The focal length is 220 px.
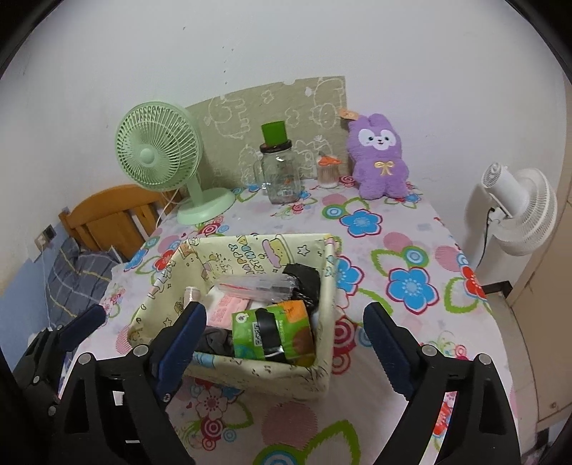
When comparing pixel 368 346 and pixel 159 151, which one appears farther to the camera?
pixel 159 151

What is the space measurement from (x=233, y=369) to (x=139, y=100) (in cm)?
76.0

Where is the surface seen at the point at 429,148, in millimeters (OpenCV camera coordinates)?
(419, -278, 488)

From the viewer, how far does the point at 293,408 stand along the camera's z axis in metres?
0.183

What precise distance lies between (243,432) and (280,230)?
34.9 centimetres

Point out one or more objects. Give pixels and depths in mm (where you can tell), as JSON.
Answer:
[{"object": "pale yellow cartoon-print fabric basket", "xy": [250, 372], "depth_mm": 136}, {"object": "purple plush rabbit", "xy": [381, 161], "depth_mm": 425}, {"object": "white fan", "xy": [518, 211]}, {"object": "green tissue pack", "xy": [272, 333], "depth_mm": 190}]

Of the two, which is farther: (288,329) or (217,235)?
(217,235)

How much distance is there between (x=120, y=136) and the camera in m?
0.338

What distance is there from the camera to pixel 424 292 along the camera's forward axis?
0.258 metres

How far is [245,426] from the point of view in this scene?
171 millimetres

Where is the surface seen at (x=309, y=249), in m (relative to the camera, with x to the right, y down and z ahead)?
(0.028, 0.005, 0.248)

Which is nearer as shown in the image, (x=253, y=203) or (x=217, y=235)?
(x=217, y=235)

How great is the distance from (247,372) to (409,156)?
0.641m

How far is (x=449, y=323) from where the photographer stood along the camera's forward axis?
210 millimetres

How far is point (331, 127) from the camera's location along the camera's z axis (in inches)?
20.03

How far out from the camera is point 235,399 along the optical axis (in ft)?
0.649

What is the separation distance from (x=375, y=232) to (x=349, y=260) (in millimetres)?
89

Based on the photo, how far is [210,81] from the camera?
1.465 feet
